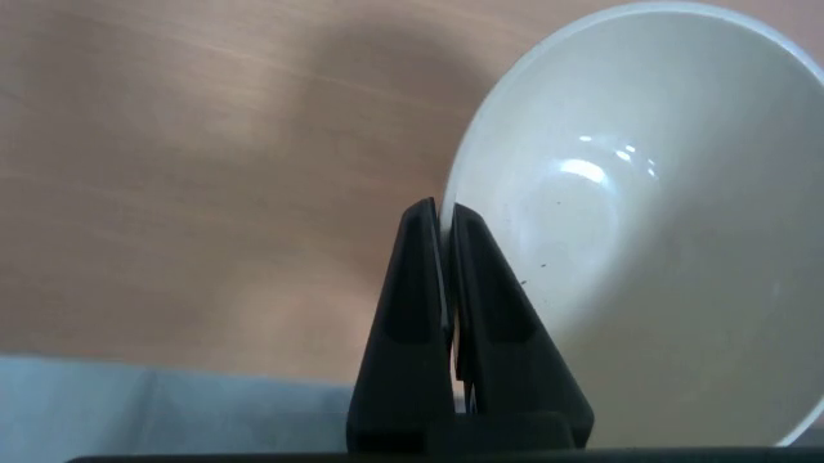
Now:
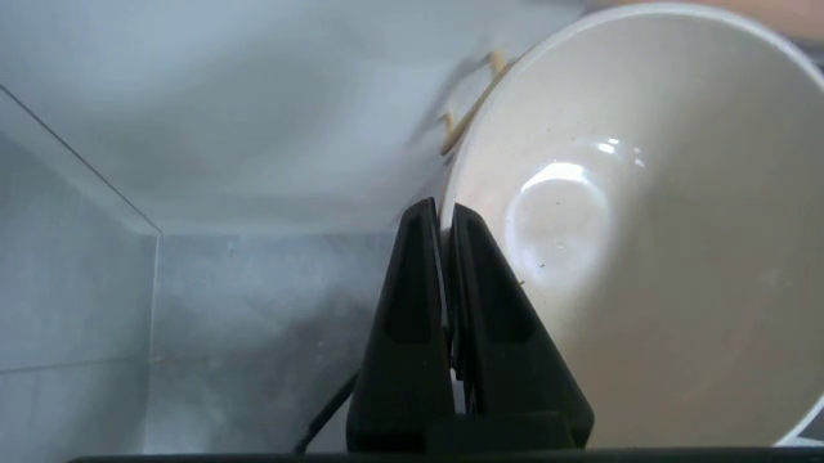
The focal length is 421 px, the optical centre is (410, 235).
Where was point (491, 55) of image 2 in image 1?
hidden
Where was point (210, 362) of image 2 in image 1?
out of view
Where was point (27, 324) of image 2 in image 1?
out of view
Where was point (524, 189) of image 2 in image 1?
moved
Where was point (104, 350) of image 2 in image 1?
out of view
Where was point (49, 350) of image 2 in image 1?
out of view
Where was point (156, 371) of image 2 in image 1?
out of view
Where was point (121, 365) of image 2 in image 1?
out of view
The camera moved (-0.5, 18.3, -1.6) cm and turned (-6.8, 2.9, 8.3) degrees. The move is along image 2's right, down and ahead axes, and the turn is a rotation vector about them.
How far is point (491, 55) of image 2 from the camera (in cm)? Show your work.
Match in image 1: hidden, so can't triangulate
Depth by eye ≈ 30.1 cm
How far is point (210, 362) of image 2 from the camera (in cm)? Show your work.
Match in image 1: out of view, so can't triangulate
Depth by eye ≈ 79.1 cm
